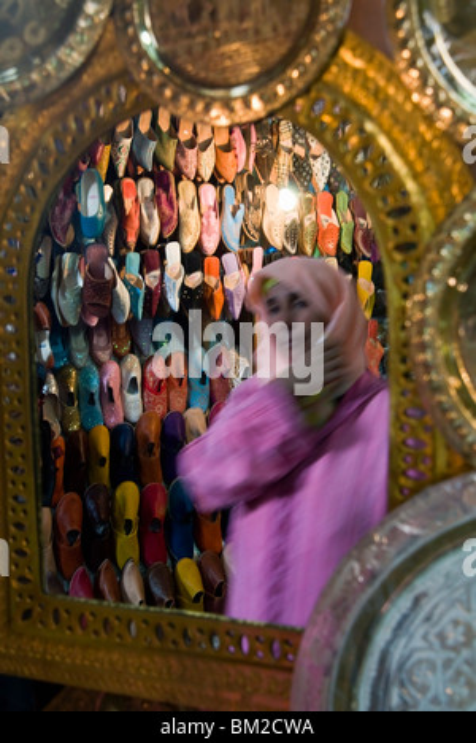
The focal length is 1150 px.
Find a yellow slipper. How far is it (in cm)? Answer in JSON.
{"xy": [126, 523], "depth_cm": 338.2}
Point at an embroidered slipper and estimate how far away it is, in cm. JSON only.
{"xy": [153, 524], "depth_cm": 339.4}
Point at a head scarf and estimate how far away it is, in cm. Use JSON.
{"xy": [326, 310], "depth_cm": 308.7}
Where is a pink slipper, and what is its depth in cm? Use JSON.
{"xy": [208, 219], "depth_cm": 336.9}
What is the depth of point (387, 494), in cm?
286.8
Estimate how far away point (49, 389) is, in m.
3.356
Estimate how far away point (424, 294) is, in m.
2.782
